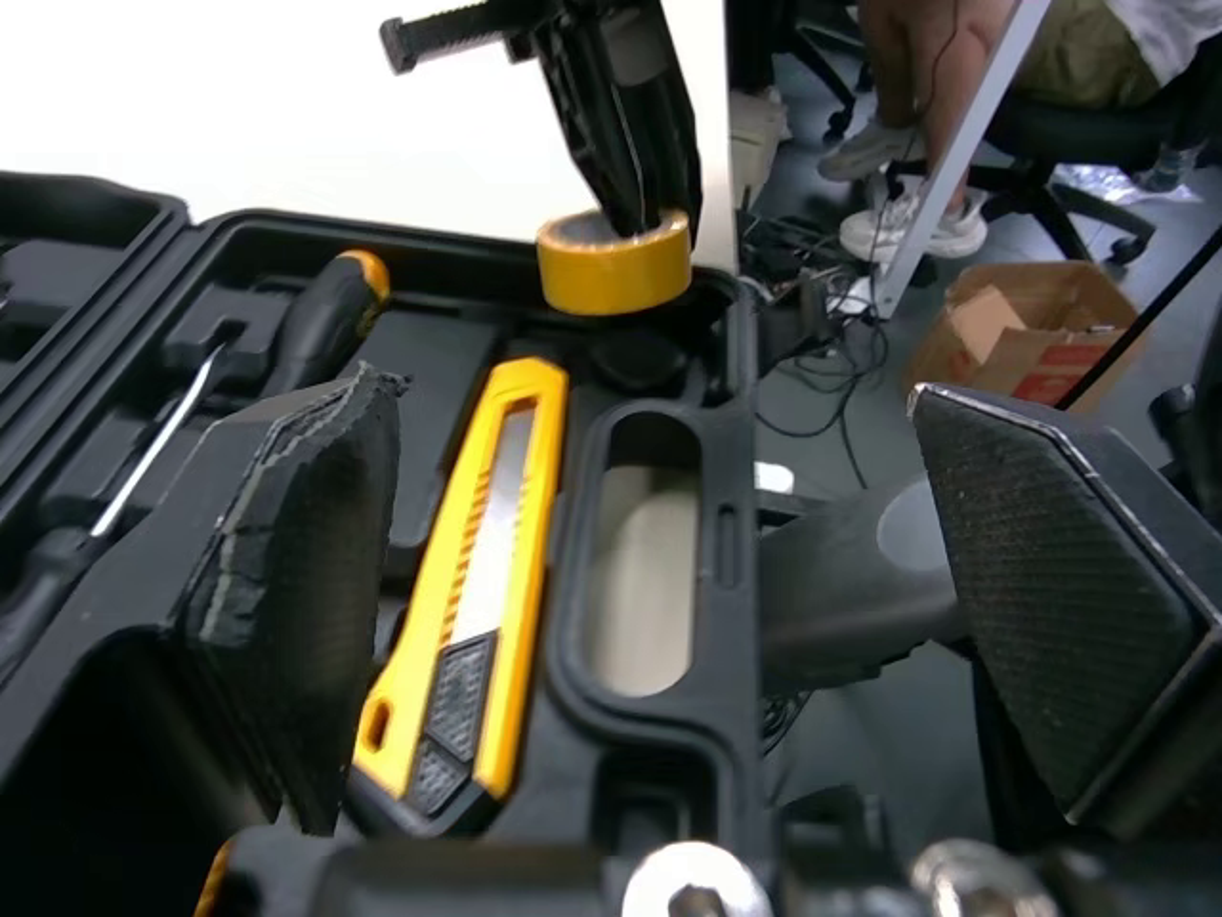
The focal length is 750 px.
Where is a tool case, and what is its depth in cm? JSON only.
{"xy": [621, 774], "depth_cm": 16.5}
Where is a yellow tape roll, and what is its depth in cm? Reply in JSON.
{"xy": [596, 272], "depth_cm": 21.6}
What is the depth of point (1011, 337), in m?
0.99
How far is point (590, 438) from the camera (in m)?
0.21
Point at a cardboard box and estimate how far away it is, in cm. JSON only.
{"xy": [1024, 354], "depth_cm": 100.5}
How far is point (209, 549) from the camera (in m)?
0.06
